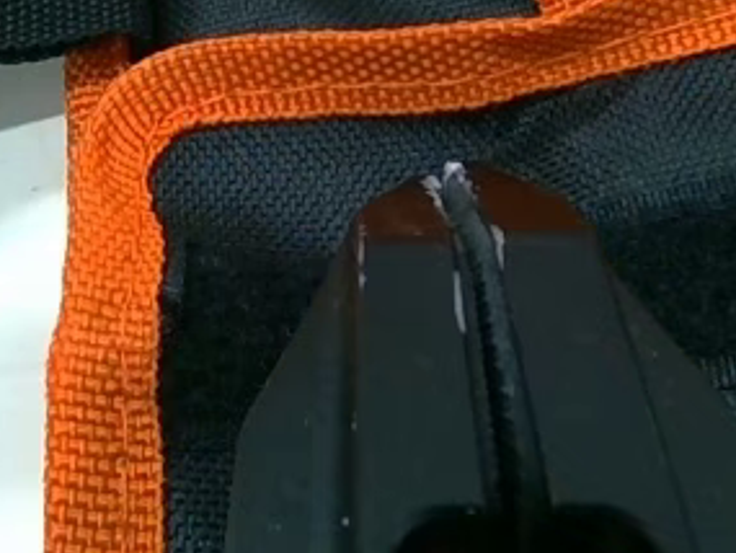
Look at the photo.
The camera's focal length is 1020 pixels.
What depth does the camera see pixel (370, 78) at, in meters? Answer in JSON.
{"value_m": 0.11}
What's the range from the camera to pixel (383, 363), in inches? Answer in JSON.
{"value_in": 3}
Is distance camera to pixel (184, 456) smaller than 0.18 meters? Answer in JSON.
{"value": true}
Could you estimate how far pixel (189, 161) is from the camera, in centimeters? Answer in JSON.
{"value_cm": 10}
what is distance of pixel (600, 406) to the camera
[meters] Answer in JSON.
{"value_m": 0.07}
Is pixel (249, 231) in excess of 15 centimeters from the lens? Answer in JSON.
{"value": false}
